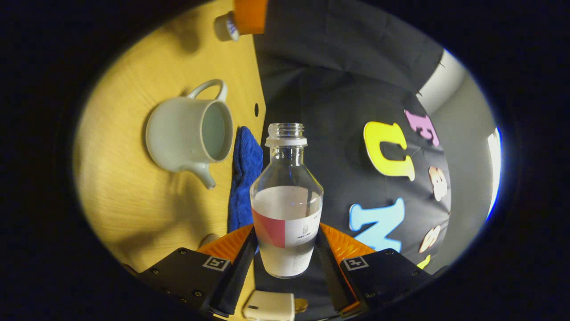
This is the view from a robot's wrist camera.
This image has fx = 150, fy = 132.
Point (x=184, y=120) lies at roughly 7 centimeters from the camera.
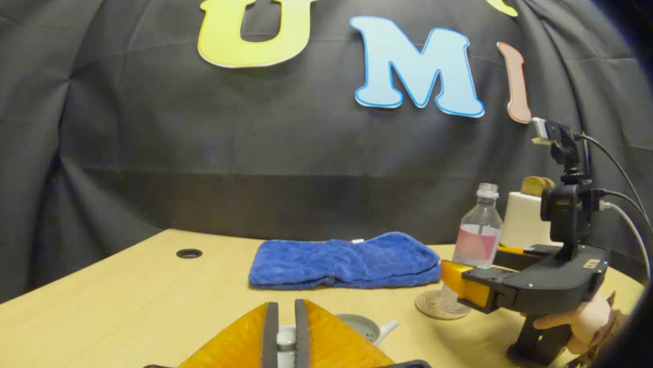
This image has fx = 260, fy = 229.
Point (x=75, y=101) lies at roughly 48 centimeters from the camera.
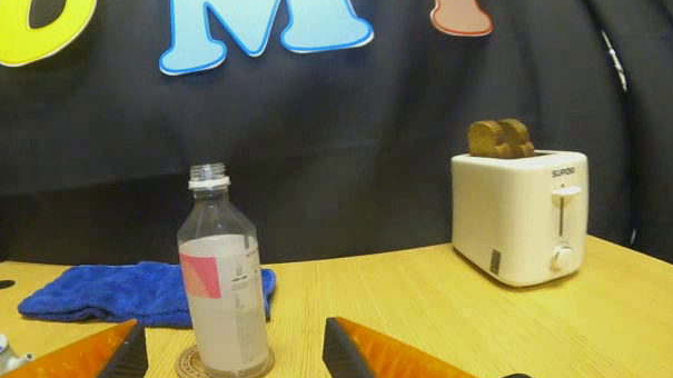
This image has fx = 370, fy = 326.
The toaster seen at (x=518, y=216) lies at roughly 34 centimeters from the camera.
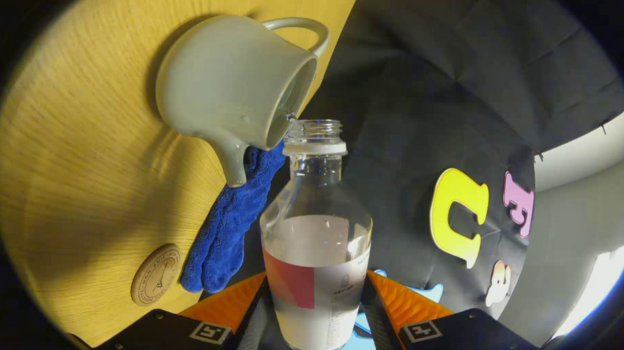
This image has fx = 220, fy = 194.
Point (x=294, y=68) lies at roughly 7 centimeters from the camera.
